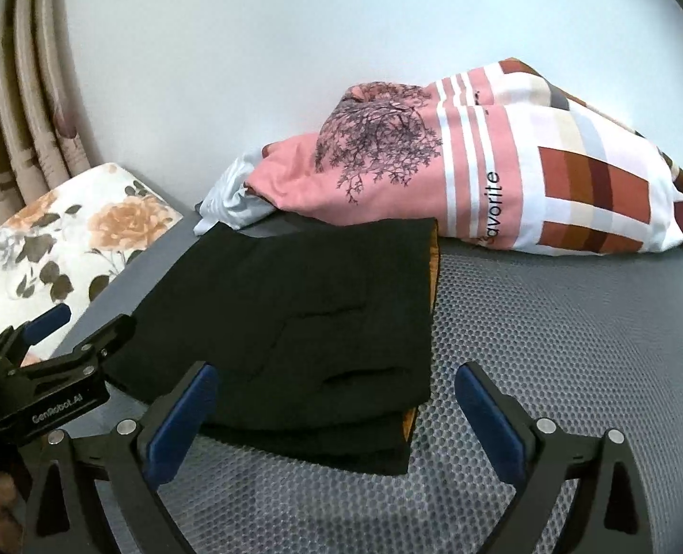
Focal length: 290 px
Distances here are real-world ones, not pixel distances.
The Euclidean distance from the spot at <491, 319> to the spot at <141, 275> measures 41.6 centimetres.
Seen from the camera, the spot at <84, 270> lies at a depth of 34.9 centimetres.
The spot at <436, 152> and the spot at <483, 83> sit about 13.2 centimetres from each other.
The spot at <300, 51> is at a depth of 37.2 centimetres.
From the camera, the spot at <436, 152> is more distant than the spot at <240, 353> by 4.6 centimetres.
